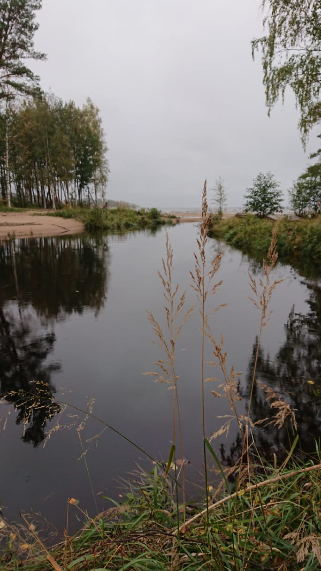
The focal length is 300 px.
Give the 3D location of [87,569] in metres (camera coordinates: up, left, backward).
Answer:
(-1.24, 0.32, -1.35)

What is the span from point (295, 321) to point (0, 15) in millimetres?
24354

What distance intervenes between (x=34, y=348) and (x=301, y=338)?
402cm

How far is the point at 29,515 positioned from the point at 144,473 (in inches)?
30.2

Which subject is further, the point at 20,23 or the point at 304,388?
the point at 20,23

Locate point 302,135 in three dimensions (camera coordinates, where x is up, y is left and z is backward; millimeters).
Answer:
(5108, -4849, -10323)

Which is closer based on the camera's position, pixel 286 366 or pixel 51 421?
pixel 51 421

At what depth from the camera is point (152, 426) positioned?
2.79 m

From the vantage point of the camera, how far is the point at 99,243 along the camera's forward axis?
16.8 m

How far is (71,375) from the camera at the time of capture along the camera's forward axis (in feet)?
11.8

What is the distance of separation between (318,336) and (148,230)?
79.2 ft

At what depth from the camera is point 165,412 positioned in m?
3.05

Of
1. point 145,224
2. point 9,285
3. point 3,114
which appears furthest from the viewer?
point 145,224

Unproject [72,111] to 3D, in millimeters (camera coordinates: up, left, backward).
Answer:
(20188, 10136, -34776)

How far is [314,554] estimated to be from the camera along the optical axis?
1.02 meters

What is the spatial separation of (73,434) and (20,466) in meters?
0.50

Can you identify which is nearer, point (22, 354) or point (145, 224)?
point (22, 354)

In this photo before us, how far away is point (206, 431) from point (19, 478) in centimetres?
151

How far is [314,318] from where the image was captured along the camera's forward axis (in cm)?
563

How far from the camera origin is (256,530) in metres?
1.42

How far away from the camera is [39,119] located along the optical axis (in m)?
32.3

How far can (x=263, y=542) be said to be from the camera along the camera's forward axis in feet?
4.35

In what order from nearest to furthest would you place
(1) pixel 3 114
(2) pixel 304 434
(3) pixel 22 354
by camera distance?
(2) pixel 304 434 < (3) pixel 22 354 < (1) pixel 3 114
